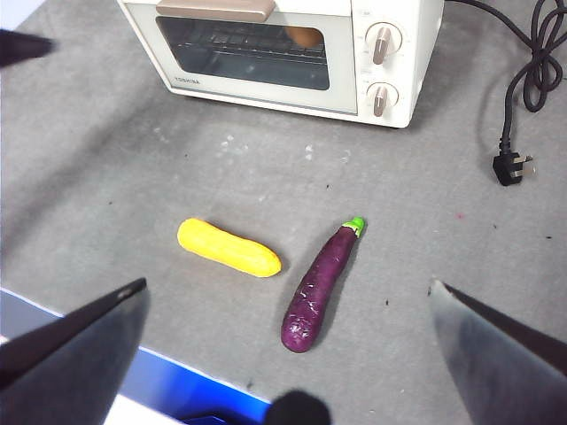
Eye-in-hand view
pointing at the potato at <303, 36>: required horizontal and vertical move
Jog 1.5cm right and 9.2cm up.
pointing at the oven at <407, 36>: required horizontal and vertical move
Jog 11.4cm right and 8.9cm up.
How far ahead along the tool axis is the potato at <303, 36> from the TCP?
Approximately 35.7cm.
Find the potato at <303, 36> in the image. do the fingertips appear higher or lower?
The fingertips are lower in the image.
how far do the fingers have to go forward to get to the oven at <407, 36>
About 30.7cm.
